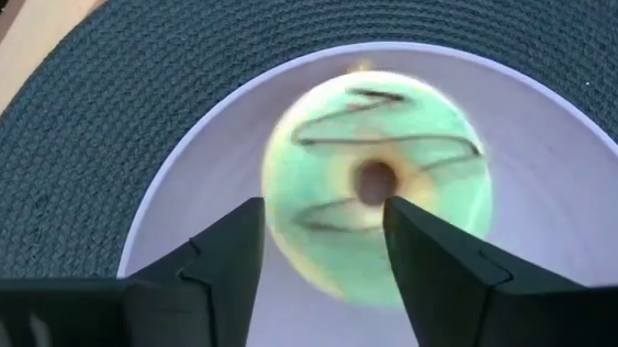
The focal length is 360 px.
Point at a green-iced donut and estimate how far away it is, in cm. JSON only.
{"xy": [423, 189], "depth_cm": 10.7}
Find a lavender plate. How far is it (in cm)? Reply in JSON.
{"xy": [555, 171], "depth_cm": 12.4}
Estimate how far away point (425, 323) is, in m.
0.080
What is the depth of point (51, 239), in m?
0.136
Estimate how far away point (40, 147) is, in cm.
14.3
